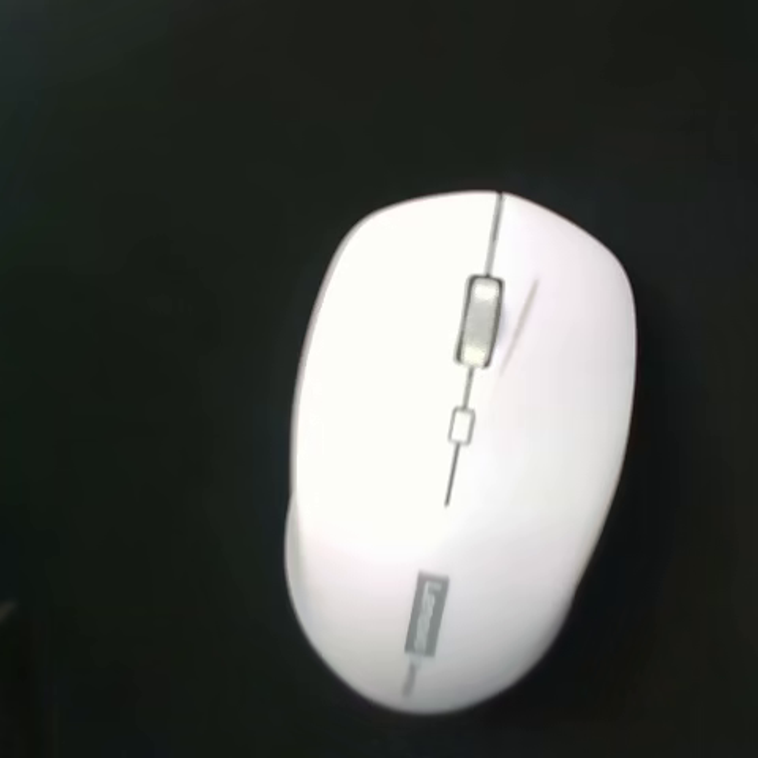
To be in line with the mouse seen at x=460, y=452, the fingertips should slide 10 millimetres to the right.
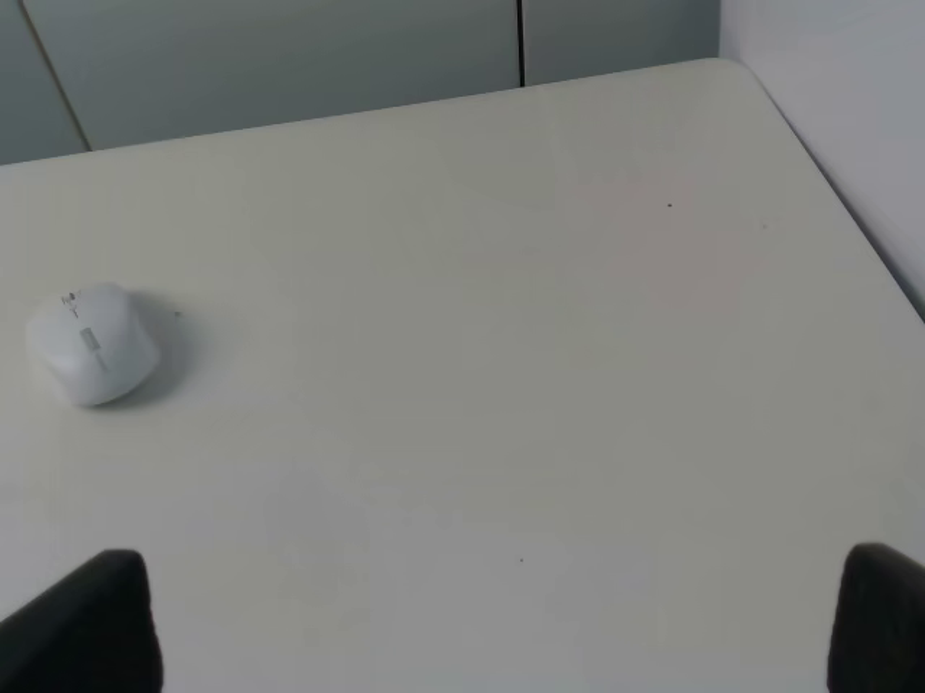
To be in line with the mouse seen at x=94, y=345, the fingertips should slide 200 millimetres to the left.
